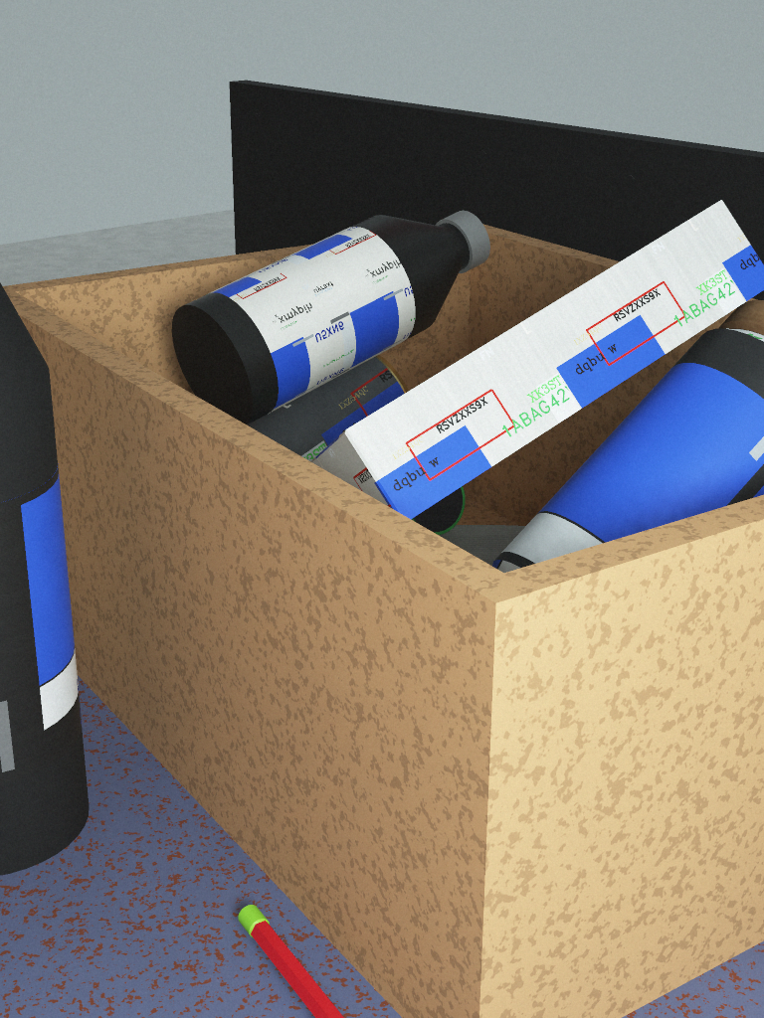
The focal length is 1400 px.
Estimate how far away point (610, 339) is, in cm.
49.7
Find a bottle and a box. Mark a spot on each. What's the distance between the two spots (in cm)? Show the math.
Bottle: at (321, 310), depth ~ 65.6 cm
Box: at (548, 366), depth ~ 48.8 cm
Offset across the image ~ 9.6 cm
Depth offset = 65.6 - 48.8 = 16.8 cm
Straight-line distance = sqrt(offset across the image**2 + depth offset**2) = sqrt(9.6**2 + 16.8**2) = 19.3 cm
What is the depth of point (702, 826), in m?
0.455
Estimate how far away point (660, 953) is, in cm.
46.5
